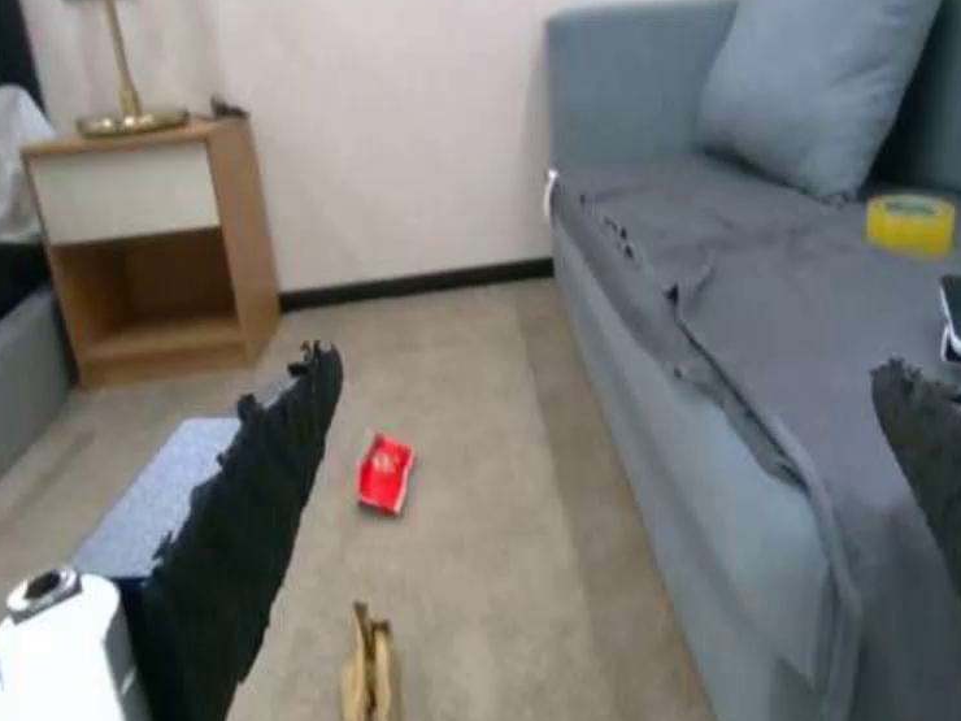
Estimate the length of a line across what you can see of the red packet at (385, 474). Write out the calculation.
Physical size ≈ 8.9 cm
Endpoints: (359, 469), (408, 480)
Apparent size = √((408 - 359)² + (480 - 469)²) = 50 px
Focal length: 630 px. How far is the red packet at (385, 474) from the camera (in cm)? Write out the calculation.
Distance from the camera = focal length × physical size / apparent size = 630 × 8.9 / 50 = 112.1 cm
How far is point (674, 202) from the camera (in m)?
1.197
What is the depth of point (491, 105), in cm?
180.8
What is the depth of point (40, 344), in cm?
137.9
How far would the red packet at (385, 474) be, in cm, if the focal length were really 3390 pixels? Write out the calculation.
Distance from the camera = focal length × physical size / apparent size = 3390 × 8.9 / 50 = 603.4 cm
